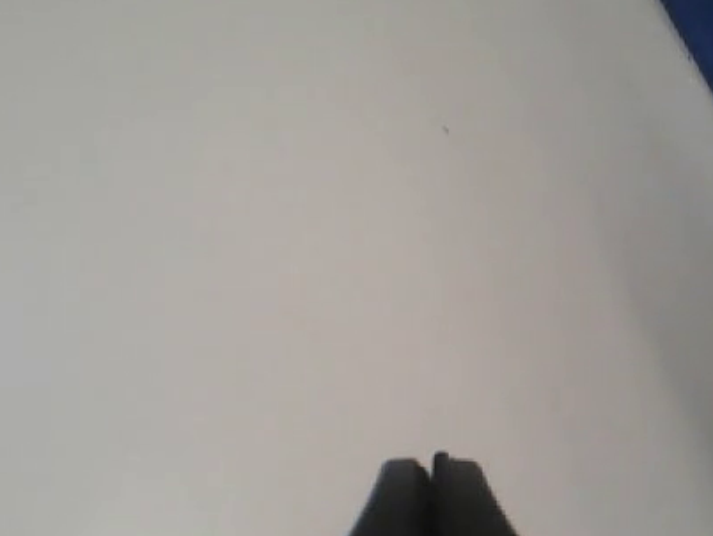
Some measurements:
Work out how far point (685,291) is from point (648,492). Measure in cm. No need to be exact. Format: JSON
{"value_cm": 9}

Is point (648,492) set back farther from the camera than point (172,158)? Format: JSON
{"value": false}

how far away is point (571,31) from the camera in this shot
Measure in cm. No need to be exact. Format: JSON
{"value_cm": 46}

